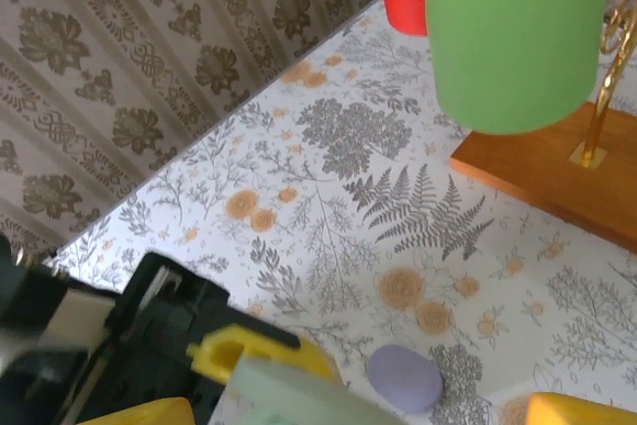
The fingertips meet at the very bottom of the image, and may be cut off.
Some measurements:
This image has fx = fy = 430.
Report the distance the small lavender oval case @ (405, 376) lies ahead of the fingertips along the gripper's heading. Report lengths in centimeters. Roughly is fine. 18
How much left-right adjustment before the fingers are lined up with the small lavender oval case @ (405, 376) (centimeters)? Roughly is fine. right 4
